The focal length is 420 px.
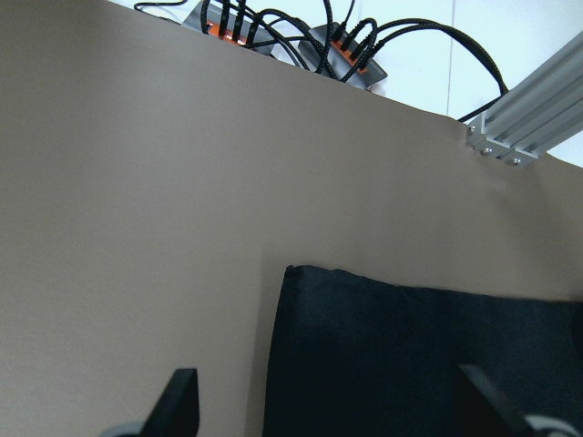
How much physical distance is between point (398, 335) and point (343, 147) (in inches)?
6.77

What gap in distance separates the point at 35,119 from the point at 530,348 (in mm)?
442

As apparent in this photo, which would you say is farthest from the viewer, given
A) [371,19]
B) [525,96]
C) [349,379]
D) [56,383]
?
[371,19]

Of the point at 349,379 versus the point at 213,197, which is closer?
the point at 349,379

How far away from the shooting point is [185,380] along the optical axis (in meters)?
0.129

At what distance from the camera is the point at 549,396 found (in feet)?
1.135

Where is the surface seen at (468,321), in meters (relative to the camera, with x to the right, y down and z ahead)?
(0.148, 0.085, 0.355)

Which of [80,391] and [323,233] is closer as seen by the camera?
[80,391]

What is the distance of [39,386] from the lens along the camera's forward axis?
0.847 ft

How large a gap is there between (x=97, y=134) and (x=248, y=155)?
11.9cm

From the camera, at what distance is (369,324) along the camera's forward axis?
0.328 meters

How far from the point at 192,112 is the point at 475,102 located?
40.0 cm

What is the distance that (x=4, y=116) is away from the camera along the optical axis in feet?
1.040

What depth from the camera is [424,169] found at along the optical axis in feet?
1.333

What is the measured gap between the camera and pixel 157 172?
1.097 ft

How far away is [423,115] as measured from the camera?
427mm

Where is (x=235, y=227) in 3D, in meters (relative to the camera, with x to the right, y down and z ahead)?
(-0.045, 0.005, 0.335)

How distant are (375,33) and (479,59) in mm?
116

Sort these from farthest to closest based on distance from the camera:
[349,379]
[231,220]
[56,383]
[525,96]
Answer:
[525,96] → [231,220] → [349,379] → [56,383]

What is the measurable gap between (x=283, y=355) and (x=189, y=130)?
0.644ft

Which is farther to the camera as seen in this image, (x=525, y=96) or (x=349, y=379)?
(x=525, y=96)

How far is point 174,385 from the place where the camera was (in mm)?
126

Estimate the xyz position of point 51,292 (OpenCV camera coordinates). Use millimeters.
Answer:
(-160, 48, 282)
